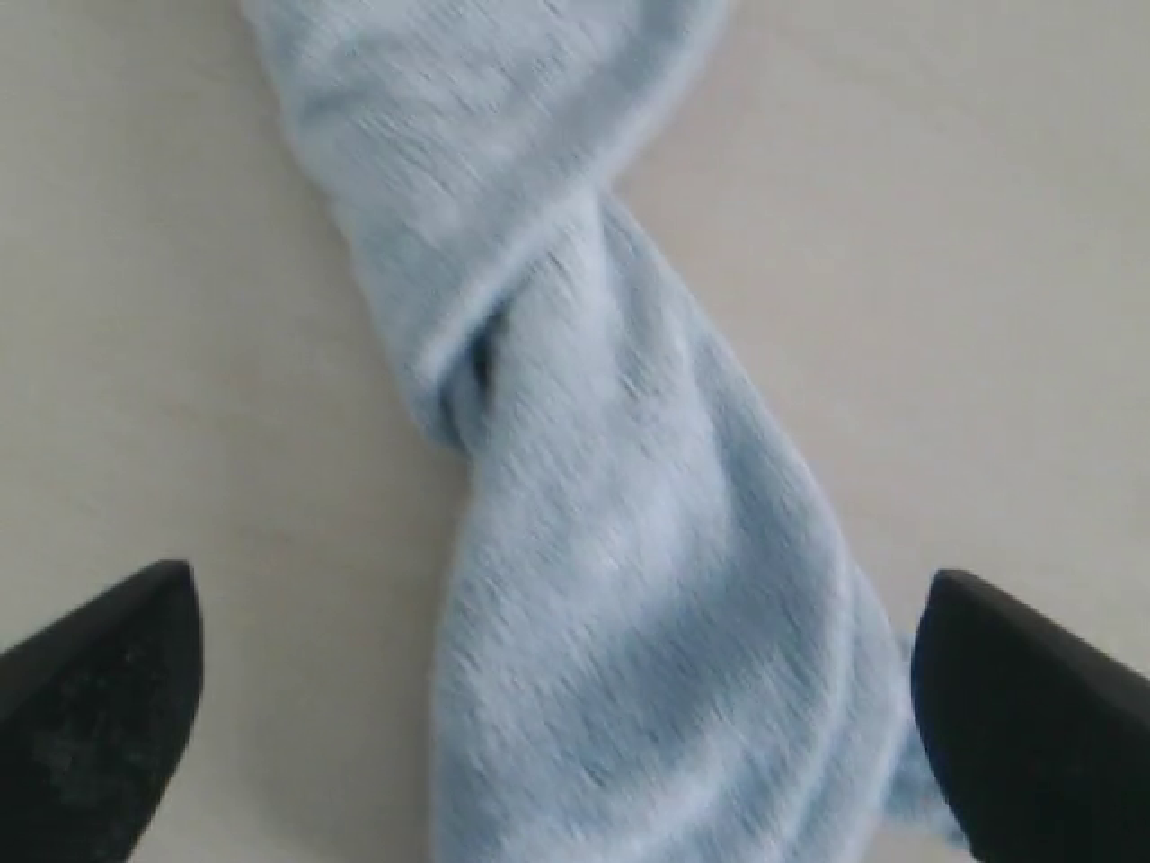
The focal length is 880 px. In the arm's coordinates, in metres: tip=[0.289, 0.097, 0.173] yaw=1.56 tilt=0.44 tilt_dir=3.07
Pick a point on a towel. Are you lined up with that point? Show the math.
Towel: pixel (672, 684)
Going straight down, the gripper lands at: (545, 544)
Offset right in the picture ≈ 0.037 m
Offset up in the picture ≈ -0.040 m
Picture right, in the arm's axes = (cos(yaw), sin(yaw)) = (cos(1.56), sin(1.56)) = (0.011, 1.000)
Picture up, in the arm's axes = (-sin(yaw), cos(yaw)) = (-1.000, 0.011)
Move = offset right * picture right + offset up * picture up = 0.037 * (0.011, 1.000) + (-0.040) * (-1.000, 0.011) = (0.040, 0.037) m
Goal = tip + move = (0.289, 0.097) + (0.040, 0.037) = (0.329, 0.134) m
Length of the move = sqrt(0.040^2 + 0.037^2) = 0.054 m
Lined up (within 0.02 m)? 0.054 >= 0.02, so no
